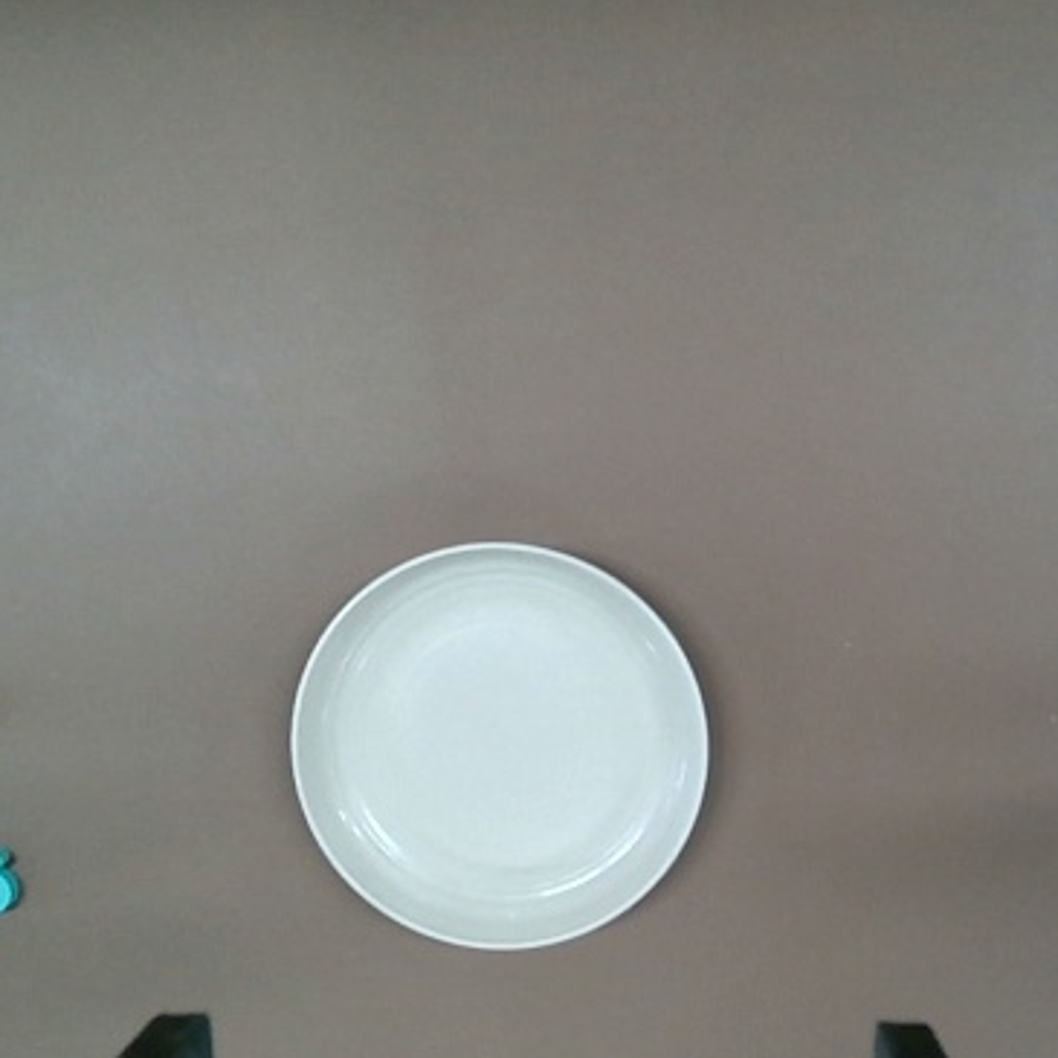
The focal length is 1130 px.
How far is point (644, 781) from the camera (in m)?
0.554
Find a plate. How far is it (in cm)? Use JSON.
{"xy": [500, 743], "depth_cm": 55.6}
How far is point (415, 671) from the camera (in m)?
0.550
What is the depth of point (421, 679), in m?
0.551
